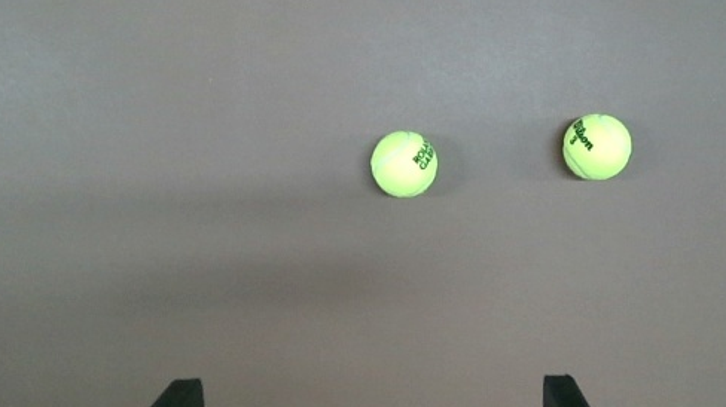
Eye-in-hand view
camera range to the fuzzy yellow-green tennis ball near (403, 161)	22 inches.
